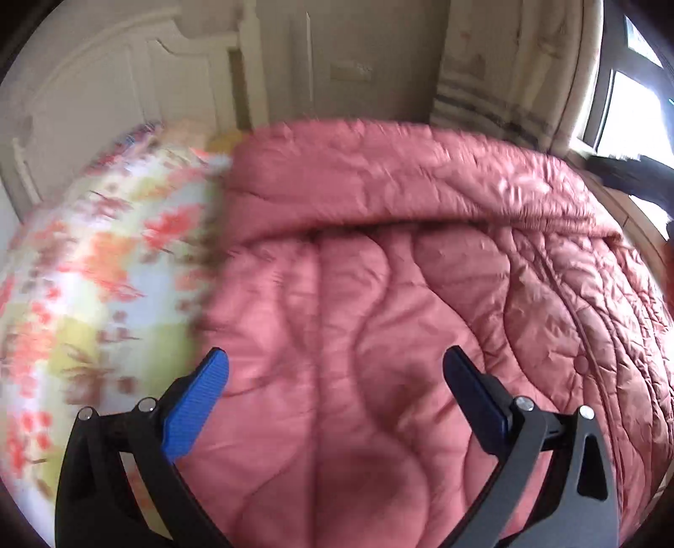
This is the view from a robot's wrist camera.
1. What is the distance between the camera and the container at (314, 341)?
No container in view.
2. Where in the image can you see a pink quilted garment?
(379, 329)
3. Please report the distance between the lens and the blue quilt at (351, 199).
No blue quilt in view.
